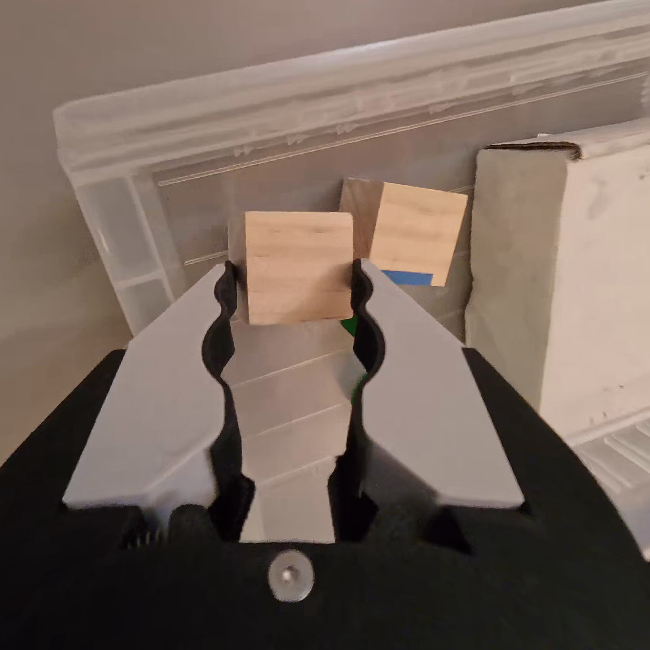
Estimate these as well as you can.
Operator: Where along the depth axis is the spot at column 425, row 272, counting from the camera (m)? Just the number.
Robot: 0.167
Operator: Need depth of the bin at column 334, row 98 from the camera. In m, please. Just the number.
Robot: 0.115
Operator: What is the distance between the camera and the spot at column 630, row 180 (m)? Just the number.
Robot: 0.168
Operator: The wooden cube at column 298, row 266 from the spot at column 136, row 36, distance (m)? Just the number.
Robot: 0.104
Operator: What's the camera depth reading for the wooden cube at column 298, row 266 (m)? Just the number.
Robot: 0.134
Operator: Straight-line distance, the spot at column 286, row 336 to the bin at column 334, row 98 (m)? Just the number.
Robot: 0.117
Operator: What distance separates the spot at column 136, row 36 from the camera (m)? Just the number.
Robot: 0.133
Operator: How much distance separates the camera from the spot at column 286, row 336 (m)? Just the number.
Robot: 0.203
